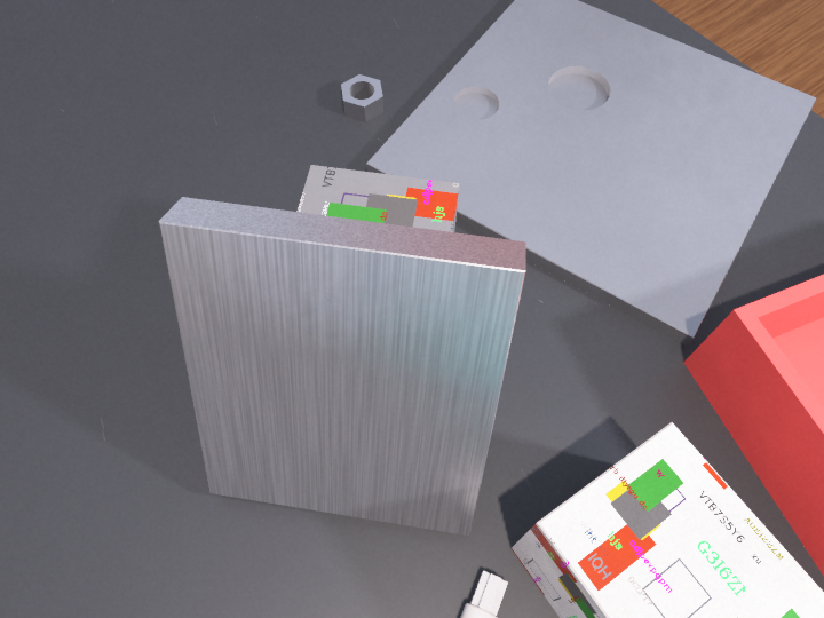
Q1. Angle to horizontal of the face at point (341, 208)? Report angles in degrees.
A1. 0°.

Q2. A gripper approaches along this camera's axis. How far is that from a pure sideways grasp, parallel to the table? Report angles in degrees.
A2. 62°.

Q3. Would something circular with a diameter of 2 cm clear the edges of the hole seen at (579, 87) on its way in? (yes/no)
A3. Yes.

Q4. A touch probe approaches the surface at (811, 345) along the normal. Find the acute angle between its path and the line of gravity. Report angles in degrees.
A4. 0°.

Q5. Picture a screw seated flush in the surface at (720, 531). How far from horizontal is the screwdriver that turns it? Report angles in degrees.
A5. 90°.

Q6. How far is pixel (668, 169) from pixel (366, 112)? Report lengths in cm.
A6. 19 cm.

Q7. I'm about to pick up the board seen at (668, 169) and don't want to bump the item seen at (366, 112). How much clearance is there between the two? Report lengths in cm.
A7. 2 cm.

